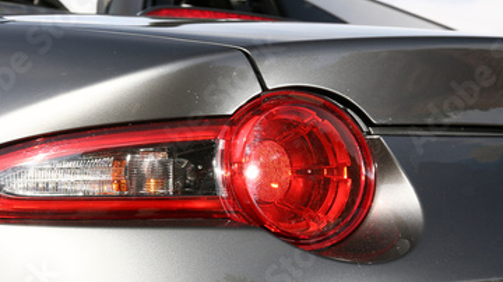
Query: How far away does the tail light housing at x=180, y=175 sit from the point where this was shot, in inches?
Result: 40.6 in
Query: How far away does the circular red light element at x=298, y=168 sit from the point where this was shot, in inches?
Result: 40.8 in
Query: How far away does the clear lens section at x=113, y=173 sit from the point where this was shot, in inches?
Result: 40.6 in
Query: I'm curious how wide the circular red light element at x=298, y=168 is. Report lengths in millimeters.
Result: 136 mm
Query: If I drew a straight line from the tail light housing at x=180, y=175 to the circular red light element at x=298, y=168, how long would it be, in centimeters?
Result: 9.7 cm
